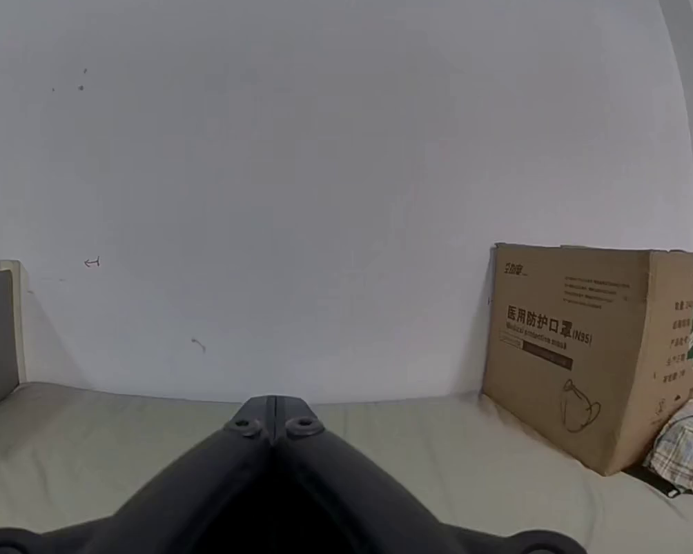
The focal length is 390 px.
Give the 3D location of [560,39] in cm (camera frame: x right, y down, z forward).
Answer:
(91.8, -90.5, 125.5)

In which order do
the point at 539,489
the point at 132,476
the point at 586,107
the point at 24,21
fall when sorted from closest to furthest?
1. the point at 132,476
2. the point at 539,489
3. the point at 24,21
4. the point at 586,107

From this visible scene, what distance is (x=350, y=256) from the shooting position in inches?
45.23

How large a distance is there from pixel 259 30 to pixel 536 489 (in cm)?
140.6

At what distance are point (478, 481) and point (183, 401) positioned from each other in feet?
2.663

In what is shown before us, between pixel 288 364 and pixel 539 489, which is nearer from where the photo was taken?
pixel 539 489

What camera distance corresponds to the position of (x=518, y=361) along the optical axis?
111.8 centimetres

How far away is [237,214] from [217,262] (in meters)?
0.148

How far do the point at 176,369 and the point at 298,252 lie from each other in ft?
1.654

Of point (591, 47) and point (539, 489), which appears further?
point (591, 47)

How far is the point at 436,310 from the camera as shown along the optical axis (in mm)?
1231

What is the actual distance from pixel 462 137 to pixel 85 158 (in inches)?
46.73

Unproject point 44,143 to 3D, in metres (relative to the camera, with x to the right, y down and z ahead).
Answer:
(-0.916, -0.397, 0.899)

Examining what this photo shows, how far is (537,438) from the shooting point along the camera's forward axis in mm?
936

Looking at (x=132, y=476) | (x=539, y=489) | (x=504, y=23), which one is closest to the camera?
(x=132, y=476)

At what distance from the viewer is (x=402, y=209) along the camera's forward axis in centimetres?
117.2

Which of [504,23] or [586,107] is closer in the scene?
[504,23]

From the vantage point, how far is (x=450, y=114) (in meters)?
1.179

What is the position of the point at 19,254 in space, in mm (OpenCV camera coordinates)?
(-998, -41, 916)

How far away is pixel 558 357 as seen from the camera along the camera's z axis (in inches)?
37.27

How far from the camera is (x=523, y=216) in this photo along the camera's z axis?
1268 mm

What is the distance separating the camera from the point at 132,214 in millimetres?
994

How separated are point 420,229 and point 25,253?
124.0 centimetres
